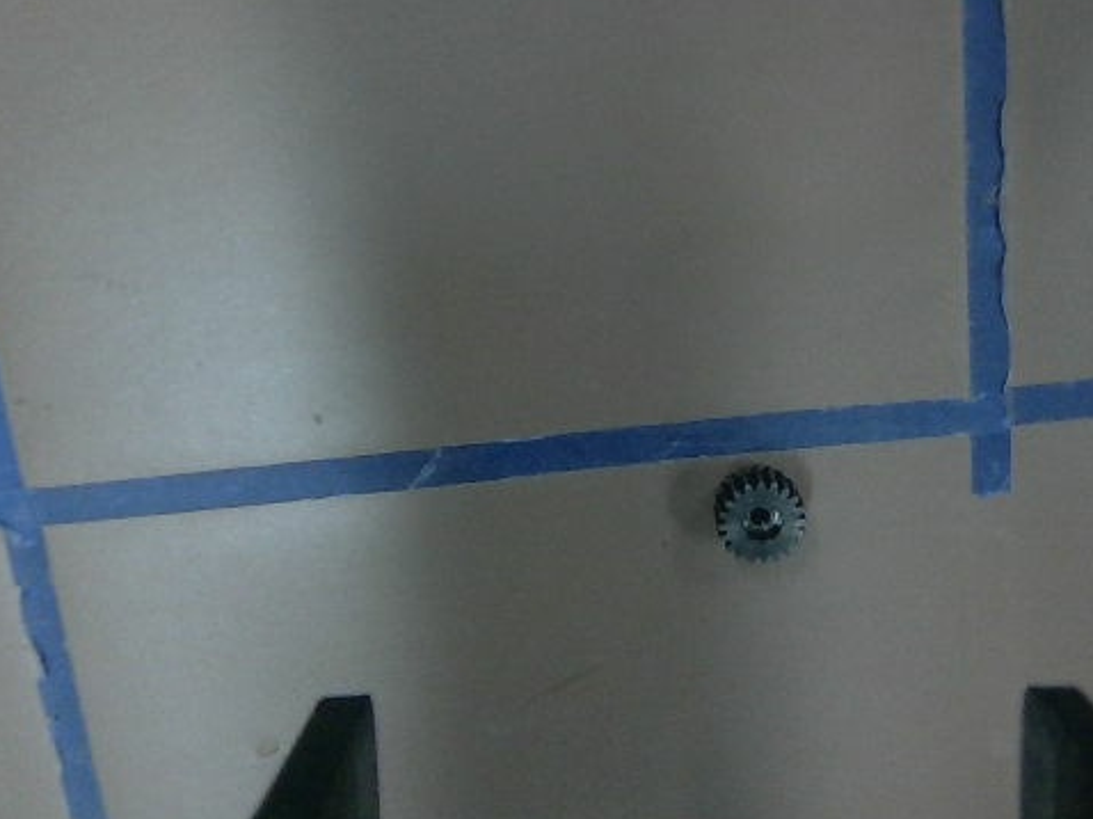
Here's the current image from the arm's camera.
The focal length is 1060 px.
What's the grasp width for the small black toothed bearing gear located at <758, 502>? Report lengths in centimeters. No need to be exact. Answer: About 2 cm across.
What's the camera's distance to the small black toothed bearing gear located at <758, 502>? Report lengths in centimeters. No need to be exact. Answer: Close to 25 cm.
